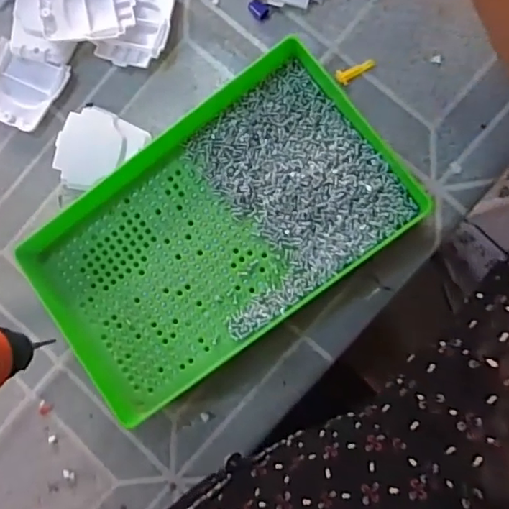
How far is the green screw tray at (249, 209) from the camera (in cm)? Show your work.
Endpoints: (70, 348), (367, 119)
Physical span ≈ 25.5 cm
Span in pixels = sqrt((367 - 70)^2 + (348 - 119)^2) = 375 px
Focal length ≈ 550 px
Depth = focal length * physical span / span in pixels = 550 * 25.5 / 375 = 37.4 cm
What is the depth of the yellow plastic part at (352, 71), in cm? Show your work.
Endpoints: (335, 78), (375, 64)
Physical span ≈ 3.0 cm
Span in pixels = sqrt((375 - 335)^2 + (78 - 64)^2) = 42 px
Depth = focal length * physical span / span in pixels = 550 * 3.0 / 42 = 39.3 cm
